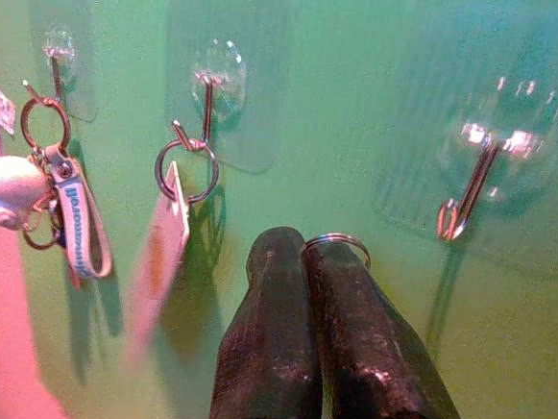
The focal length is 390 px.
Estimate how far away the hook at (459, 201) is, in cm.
9.6
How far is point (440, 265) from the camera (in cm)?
10.1
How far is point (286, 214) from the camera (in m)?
0.130
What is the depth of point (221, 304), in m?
0.158
